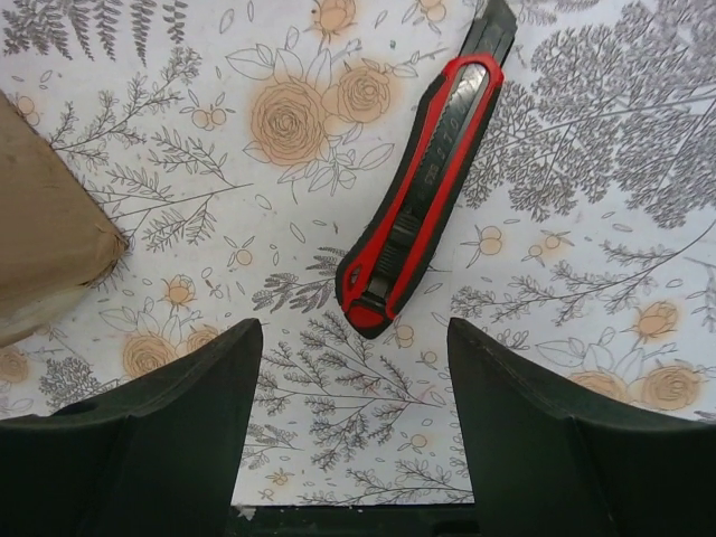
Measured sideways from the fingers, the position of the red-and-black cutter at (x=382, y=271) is 1.3 centimetres to the right.
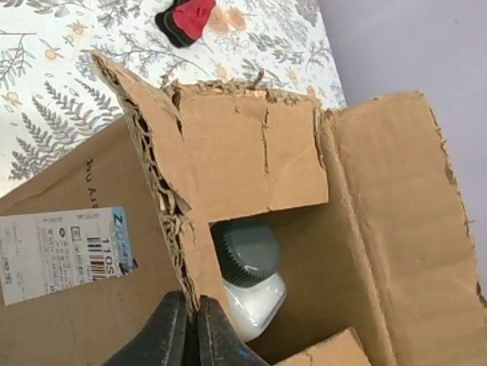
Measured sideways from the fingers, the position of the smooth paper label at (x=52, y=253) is 6.4 centimetres to the left.
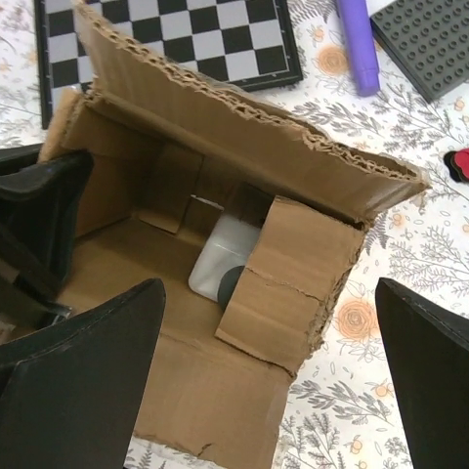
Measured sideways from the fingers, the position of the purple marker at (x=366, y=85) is 10.8 centimetres to the right.
